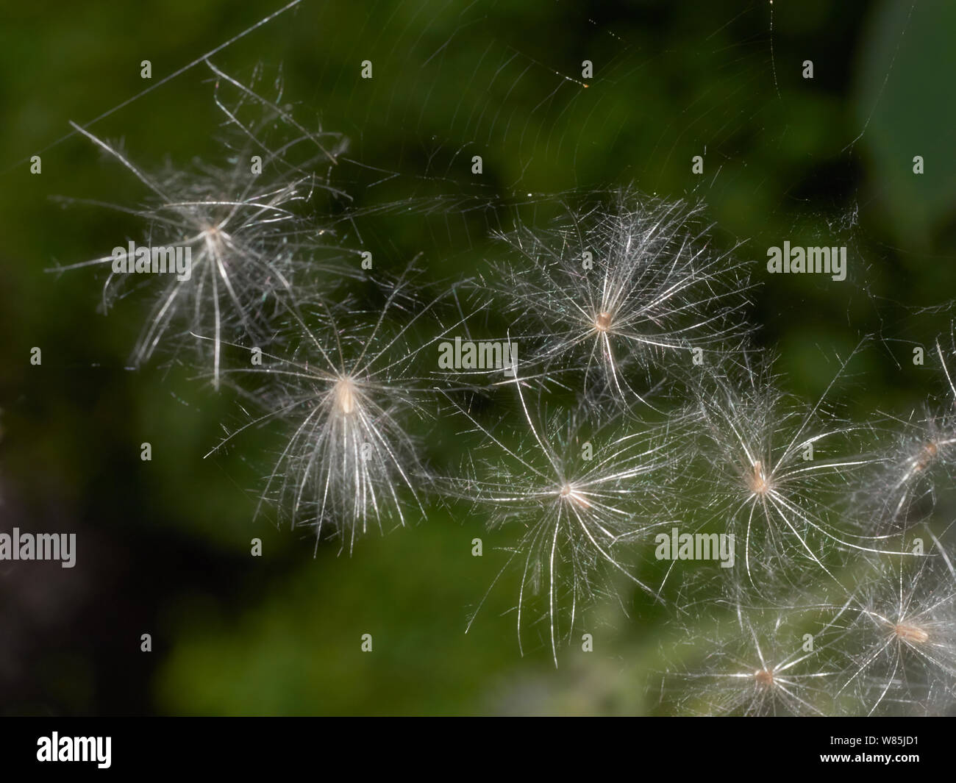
how about the spot at pixel 840,667, is it farther than 10 cm from the camera
A: Yes
B: No
B

how about the dandelion seed @ 225,241, is it farther than 3 cm from the camera
A: Yes
B: No
A

how about the spot at pixel 488,69, is it farther than 11 cm from the camera
A: No
B: Yes
A

how about the spot at pixel 73,174, is it farther than 2.7 cm from the camera
A: No
B: Yes
B

how about the spot at pixel 948,25, is it farther than 3 cm from the camera
A: Yes
B: No
A

